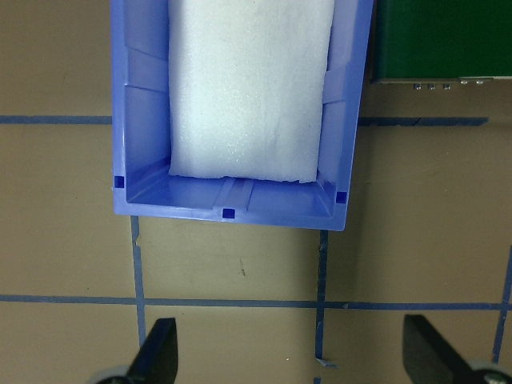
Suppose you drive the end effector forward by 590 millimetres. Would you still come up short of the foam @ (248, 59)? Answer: No.
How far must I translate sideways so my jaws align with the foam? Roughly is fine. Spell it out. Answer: Left: twenty-four millimetres.
